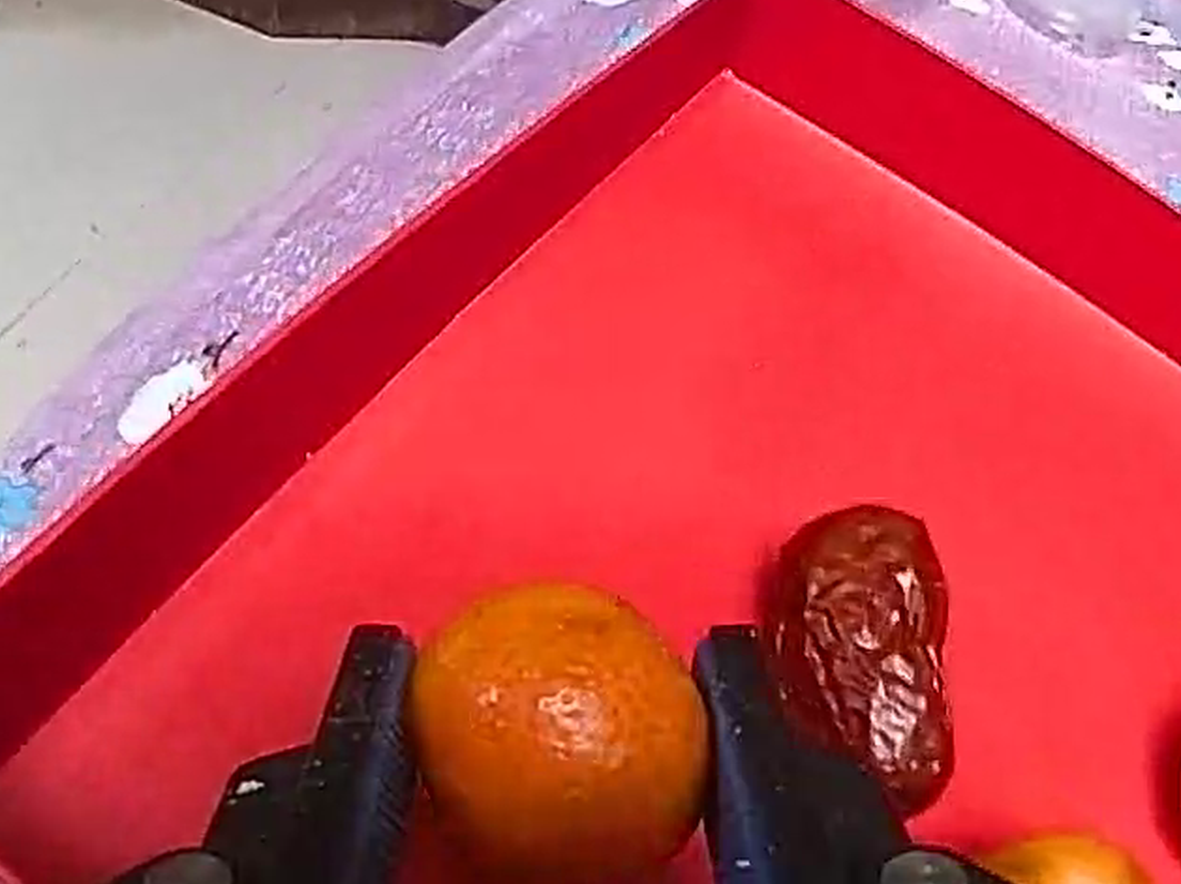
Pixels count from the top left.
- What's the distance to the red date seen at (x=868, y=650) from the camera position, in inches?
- 5.7 inches
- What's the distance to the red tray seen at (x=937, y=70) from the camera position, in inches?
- 9.4 inches
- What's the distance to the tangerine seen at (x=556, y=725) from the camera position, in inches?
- 3.9 inches
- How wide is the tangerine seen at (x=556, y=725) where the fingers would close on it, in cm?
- 2.7 centimetres
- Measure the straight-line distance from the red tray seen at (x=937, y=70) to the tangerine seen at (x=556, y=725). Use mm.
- 189 millimetres
